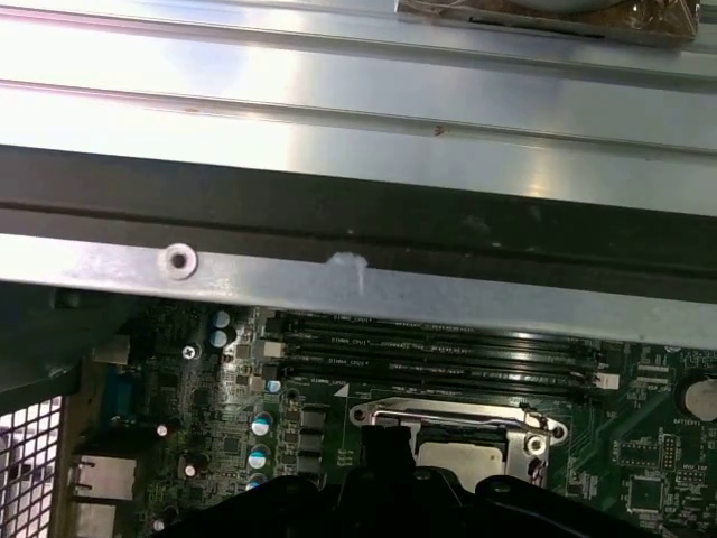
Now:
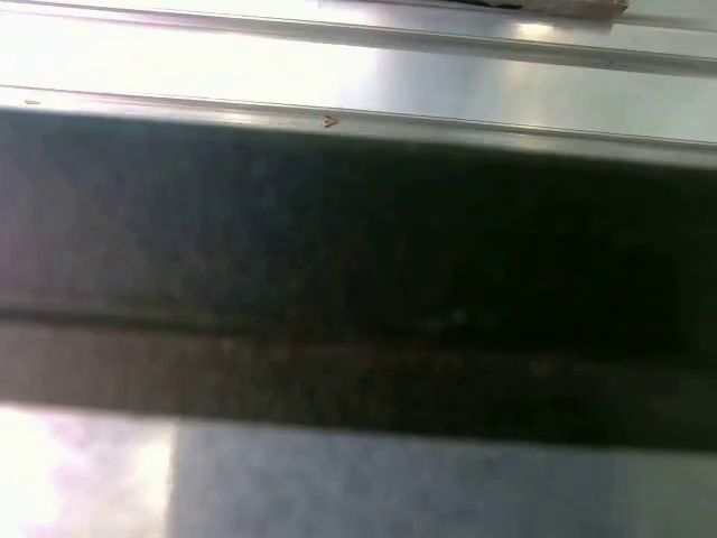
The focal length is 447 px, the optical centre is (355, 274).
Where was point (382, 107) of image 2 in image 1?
[481, 119]
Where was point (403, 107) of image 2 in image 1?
[500, 120]
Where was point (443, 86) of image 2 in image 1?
[533, 103]
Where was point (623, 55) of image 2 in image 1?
[688, 79]
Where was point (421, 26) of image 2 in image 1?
[517, 51]
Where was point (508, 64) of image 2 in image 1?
[585, 85]
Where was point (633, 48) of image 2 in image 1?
[697, 73]
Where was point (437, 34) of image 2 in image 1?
[530, 58]
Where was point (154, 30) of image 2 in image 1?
[291, 48]
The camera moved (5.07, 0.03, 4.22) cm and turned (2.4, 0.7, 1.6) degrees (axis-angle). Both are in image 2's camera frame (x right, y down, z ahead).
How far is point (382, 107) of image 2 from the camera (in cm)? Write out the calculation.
In image 1: (481, 119)
Lens distortion: small
Corrected for the turn = (481, 119) rotated by (-2.4, -0.7, -1.6) degrees = (469, 137)
Shift in x = 469 − 382 = 87 px
Pixels from centre = 469 − 355 = 114 px
Depth = (focal length × move right − pixels from centre × move ahead) ÷ shift = (447 × 5.07 − 114 × 4.22) ÷ 87 = (2266.29 − 481.08) ÷ 87 = 1785.21 ÷ 87 = 20.5 cm
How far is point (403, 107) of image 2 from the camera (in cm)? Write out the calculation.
In image 1: (500, 120)
Lens distortion: small
Corrected for the turn = (500, 120) rotated by (-2.4, -0.7, -1.6) degrees = (488, 137)
Shift in x = 488 − 403 = 85 px
Pixels from centre = 488 − 355 = 133 px
Depth = (focal length × move right − pixels from centre × move ahead) ÷ shift = (447 × 5.07 − 133 × 4.22) ÷ 85 = (2266.29 − 561.26) ÷ 85 = 1705.03 ÷ 85 = 20.1 cm
